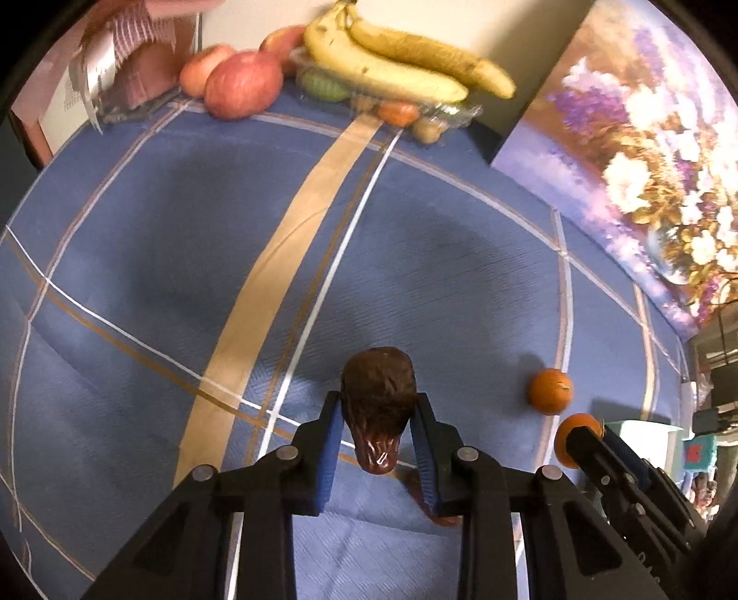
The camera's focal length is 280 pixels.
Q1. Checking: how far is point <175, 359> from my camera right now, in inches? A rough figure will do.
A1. 5 in.

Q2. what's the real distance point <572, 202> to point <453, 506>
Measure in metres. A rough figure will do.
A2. 0.34 m.

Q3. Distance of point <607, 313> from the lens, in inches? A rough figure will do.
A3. 9 in.

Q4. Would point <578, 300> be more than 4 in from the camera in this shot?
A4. Yes.

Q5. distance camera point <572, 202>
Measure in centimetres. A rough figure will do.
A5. 25 cm.

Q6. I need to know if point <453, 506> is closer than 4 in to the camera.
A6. Yes.

